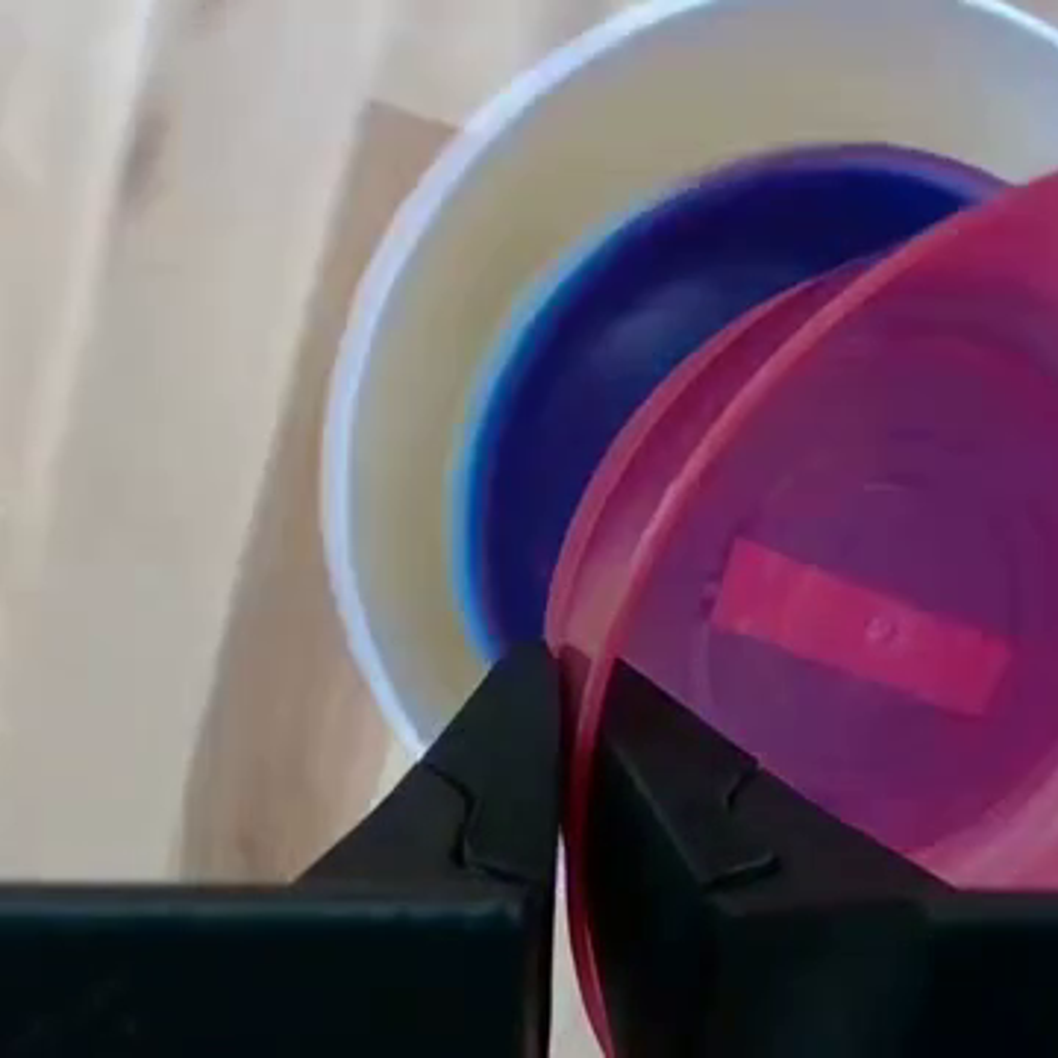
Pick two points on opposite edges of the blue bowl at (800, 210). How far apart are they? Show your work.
Actual span ≈ 9.3 cm
Opposite edges: (457, 540), (859, 148)
Span in the image = √((859 - 457)² + (540 - 148)²) = 561 px
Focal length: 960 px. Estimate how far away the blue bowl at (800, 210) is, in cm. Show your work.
Depth = focal length × actual span / span in the image = 960 × 9.3 / 561 = 15.9 cm
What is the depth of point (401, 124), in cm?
20.1
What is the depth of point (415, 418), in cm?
15.9
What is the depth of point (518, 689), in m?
0.092
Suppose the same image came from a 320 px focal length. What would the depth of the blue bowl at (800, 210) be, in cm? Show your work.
Depth = focal length × actual span / span in the image = 320 × 9.3 / 561 = 5.3 cm
